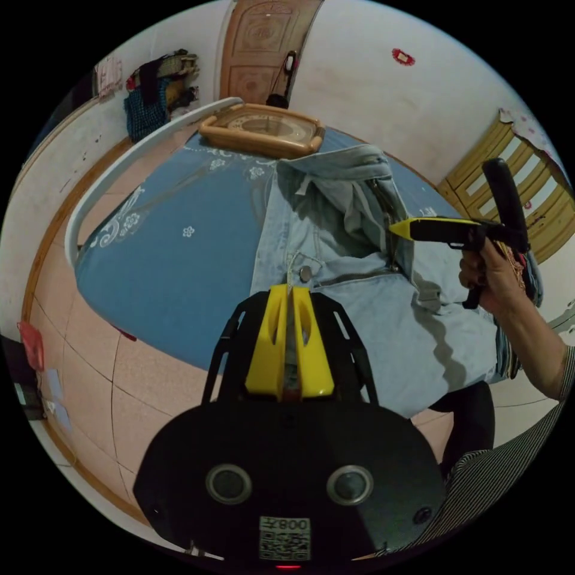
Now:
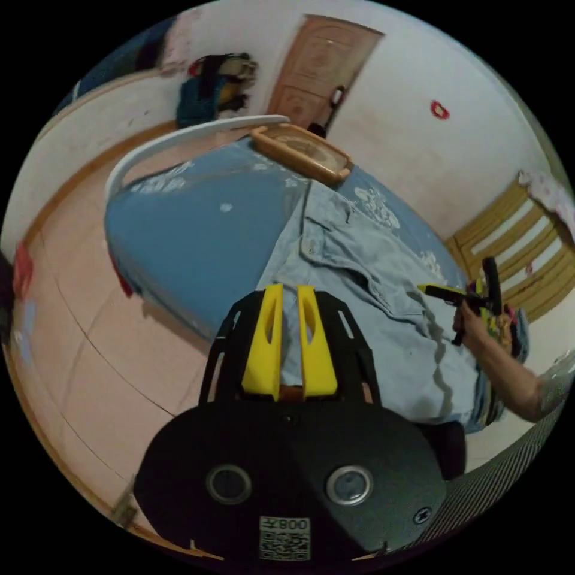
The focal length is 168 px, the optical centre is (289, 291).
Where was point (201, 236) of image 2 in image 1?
[172, 277]
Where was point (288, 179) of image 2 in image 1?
[252, 168]
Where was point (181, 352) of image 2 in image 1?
[200, 369]
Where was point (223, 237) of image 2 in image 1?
[194, 270]
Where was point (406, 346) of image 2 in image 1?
[421, 330]
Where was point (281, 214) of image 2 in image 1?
[253, 217]
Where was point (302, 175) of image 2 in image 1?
[268, 158]
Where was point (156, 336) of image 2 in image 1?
[172, 361]
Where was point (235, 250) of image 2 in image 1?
[211, 281]
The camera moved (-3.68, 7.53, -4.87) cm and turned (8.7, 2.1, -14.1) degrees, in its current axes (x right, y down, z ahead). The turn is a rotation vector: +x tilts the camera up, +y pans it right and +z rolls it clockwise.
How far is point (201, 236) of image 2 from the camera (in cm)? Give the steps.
Same point in image 1: (172, 277)
Lens distortion: too large to triangulate
Depth by eye ≈ 31.8 cm
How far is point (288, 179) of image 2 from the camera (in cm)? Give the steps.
Same point in image 1: (252, 168)
Lens distortion: too large to triangulate
Depth by eye ≈ 51.0 cm
